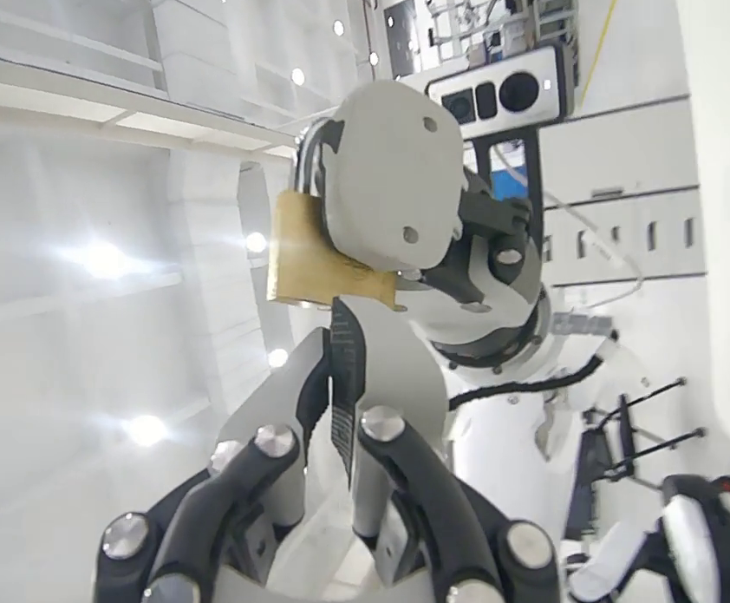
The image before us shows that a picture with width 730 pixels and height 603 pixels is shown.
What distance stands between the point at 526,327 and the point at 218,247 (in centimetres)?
409.5

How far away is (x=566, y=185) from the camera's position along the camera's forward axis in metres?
2.243

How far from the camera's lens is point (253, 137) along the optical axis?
399.8cm

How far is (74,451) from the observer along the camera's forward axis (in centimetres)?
279.6

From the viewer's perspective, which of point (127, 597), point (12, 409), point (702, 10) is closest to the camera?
point (127, 597)

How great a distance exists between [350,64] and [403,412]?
705.3 cm

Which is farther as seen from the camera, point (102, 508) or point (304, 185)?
point (102, 508)

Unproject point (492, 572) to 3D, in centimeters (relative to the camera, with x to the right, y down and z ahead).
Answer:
(2.0, 4.1, 6.3)

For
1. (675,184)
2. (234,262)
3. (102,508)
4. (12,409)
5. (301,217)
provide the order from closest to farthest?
1. (301,217)
2. (675,184)
3. (12,409)
4. (102,508)
5. (234,262)

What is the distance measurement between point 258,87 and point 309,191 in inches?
199.06

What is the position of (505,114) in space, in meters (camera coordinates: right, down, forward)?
(0.064, -0.085, 0.200)

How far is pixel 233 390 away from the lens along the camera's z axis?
157.90 inches

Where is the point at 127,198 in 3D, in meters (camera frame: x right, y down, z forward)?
(-2.040, -0.923, 3.374)

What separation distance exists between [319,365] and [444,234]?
2.12 inches

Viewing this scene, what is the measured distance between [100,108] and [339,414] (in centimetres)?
372.8

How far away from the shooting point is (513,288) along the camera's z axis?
16.4 centimetres

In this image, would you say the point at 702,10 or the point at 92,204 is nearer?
the point at 702,10

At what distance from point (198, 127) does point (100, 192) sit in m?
1.016

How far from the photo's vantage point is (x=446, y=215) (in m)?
0.129

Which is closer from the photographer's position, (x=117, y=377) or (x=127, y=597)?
(x=127, y=597)

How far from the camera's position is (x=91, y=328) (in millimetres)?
3013

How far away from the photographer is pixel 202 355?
12.579 feet

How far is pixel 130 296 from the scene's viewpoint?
10.887ft
